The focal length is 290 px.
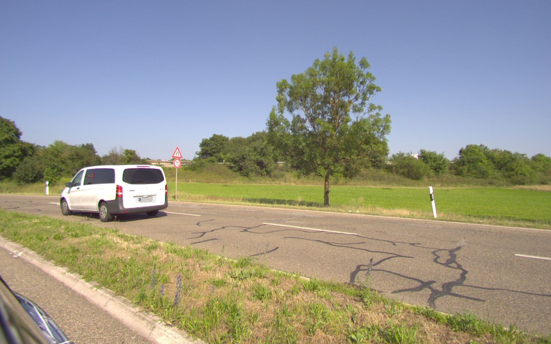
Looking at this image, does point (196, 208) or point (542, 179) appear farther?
point (542, 179)

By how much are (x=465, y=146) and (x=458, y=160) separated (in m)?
7.08

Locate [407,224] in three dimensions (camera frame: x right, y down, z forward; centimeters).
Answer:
(368, 144, 824)

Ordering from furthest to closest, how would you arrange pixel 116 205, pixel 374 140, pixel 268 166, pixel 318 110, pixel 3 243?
pixel 268 166 > pixel 318 110 > pixel 374 140 > pixel 116 205 > pixel 3 243

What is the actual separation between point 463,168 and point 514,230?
234ft

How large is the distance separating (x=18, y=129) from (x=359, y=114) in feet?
142

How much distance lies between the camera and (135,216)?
28.1 ft

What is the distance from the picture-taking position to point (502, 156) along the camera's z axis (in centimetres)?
7229

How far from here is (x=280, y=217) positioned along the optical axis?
32.7 ft

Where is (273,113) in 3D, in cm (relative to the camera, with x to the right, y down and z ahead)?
(-11, -280, 1434)

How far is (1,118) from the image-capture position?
36.4 metres

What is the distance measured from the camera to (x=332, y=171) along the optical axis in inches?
594

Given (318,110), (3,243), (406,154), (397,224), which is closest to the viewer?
(3,243)

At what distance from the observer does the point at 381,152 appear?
13.5 meters

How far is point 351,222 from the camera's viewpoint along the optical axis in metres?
9.02

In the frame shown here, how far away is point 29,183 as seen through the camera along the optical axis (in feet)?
112

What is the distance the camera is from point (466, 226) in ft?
26.0

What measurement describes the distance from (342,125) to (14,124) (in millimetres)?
43268

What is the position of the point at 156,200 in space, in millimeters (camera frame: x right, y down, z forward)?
(-3682, 855, 9049)

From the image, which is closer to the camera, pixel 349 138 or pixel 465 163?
pixel 349 138

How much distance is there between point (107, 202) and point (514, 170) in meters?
86.7

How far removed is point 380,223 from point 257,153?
53.7 meters
